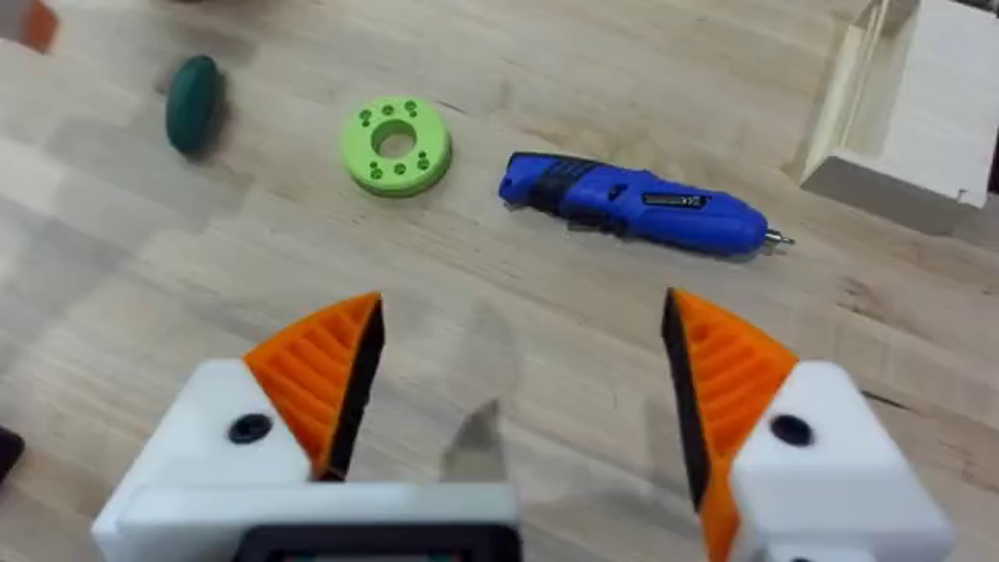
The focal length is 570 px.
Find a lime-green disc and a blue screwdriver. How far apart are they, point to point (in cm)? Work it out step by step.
Lime-green disc: at (400, 177), depth ≈ 45.9 cm
Blue screwdriver: at (609, 197), depth ≈ 43.2 cm
Offset in the image plane ≈ 16.4 cm
Depth offset = 45.9 - 43.2 = 2.7 cm
Total distance = sqrt(offset in the image plane^2 + depth offset^2) = sqrt(16.4^2 + 2.7^2) = 16.6 cm
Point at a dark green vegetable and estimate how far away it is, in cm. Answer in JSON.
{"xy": [195, 94], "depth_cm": 47.9}
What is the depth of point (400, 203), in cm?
47.4
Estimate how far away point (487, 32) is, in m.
0.530
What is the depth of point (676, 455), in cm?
40.8
